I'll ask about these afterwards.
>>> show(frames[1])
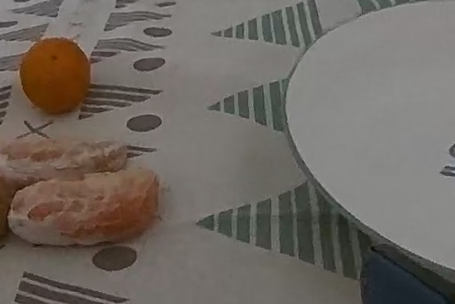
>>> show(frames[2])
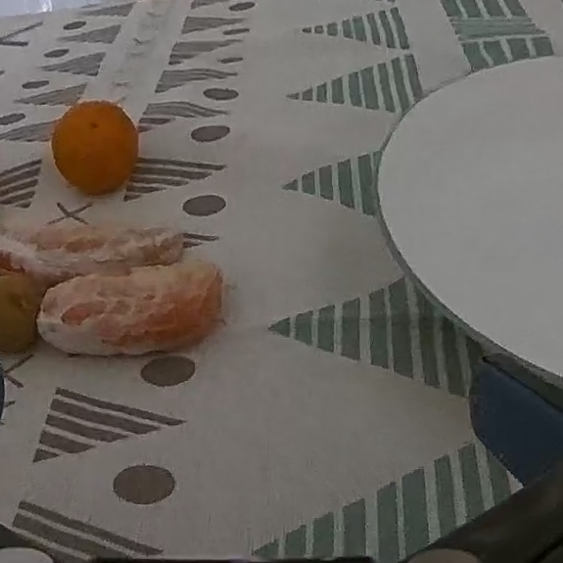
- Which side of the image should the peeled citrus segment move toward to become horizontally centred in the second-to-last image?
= right
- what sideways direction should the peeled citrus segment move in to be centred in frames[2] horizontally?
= right
